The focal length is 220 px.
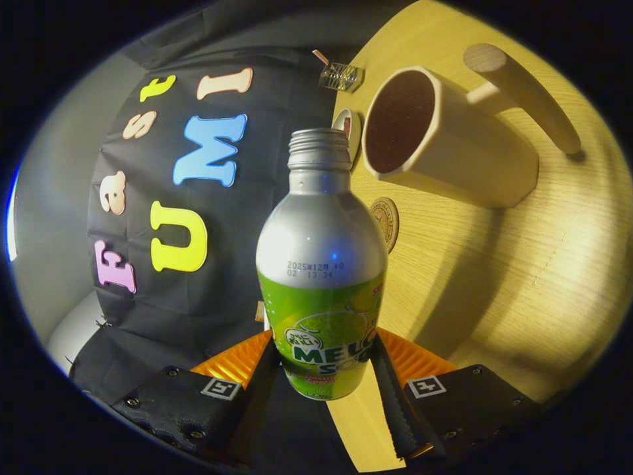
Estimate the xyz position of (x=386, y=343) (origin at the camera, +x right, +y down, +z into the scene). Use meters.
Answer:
(0.041, 0.073, 0.110)

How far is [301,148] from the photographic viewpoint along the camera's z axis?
0.085 meters

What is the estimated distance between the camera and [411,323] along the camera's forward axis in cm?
23.1

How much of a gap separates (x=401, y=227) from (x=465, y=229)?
103 millimetres

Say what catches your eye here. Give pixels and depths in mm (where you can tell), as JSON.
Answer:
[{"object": "faceted cup", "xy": [457, 152], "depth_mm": 89}, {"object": "smooth metal bottle", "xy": [321, 264], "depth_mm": 80}, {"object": "wood-grain table", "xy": [523, 264]}]

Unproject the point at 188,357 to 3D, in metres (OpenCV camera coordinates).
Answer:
(-0.601, 0.620, 0.709)

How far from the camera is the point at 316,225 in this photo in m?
0.083

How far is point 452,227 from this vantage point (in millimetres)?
189

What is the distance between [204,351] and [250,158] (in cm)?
99.2

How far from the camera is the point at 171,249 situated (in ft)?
2.414

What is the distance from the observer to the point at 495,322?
0.403ft

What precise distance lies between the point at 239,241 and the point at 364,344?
2.404 feet

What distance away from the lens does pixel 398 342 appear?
11.0cm

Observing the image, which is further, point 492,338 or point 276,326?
point 492,338

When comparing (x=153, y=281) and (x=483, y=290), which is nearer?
(x=483, y=290)

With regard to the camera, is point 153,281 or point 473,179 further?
point 153,281

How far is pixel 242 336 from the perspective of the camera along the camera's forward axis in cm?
81.9

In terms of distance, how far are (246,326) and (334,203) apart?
906 millimetres
